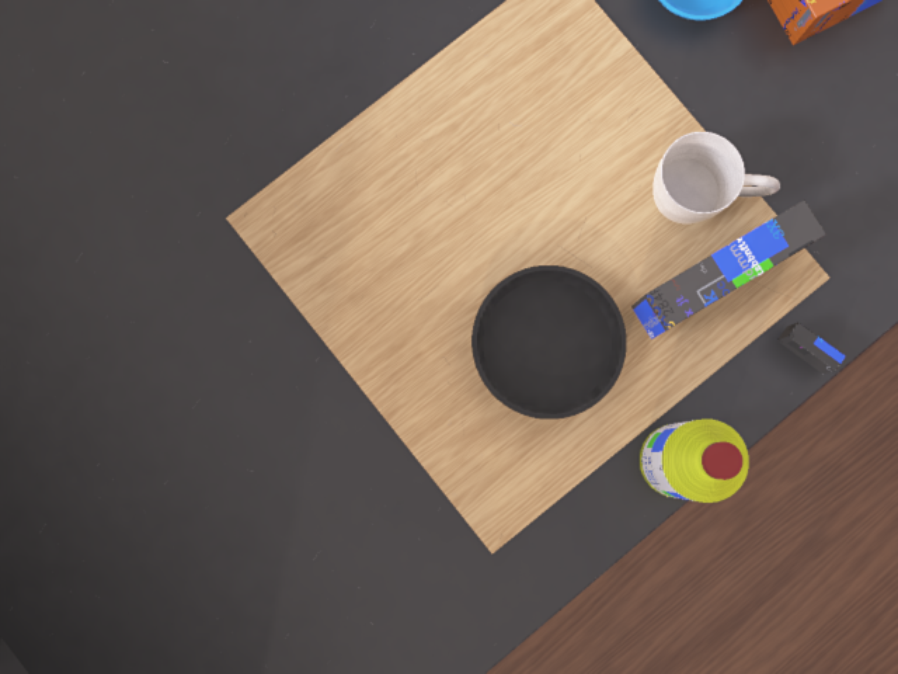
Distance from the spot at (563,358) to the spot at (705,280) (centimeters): 15.6
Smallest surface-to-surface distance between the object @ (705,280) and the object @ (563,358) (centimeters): 1.6
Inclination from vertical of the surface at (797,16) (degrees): 0
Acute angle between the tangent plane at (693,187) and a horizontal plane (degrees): 0
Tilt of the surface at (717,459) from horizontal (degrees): 0
